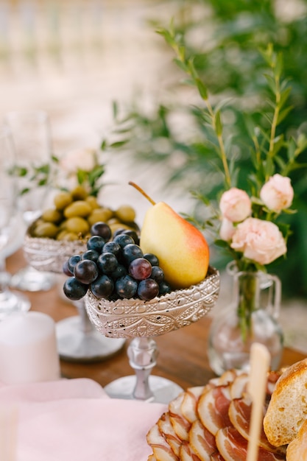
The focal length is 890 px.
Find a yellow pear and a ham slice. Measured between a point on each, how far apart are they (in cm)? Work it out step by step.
Yellow pear: pixel (174, 244), depth: about 82.4 cm
Ham slice: pixel (244, 421), depth: about 78.5 cm
Gap across the image: about 16.7 cm
Depth gap = 82.4 - 78.5 = 3.9 cm
Distance = sqrt(gap across the image^2 + depth gap^2) = sqrt(16.7^2 + 3.9^2) = 17.1 cm
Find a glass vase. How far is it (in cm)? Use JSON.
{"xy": [247, 322], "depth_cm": 95.4}
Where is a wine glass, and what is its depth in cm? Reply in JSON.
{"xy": [31, 182], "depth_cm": 110.1}
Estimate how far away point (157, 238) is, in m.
0.829
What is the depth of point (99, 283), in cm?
77.6
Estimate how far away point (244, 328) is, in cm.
95.1
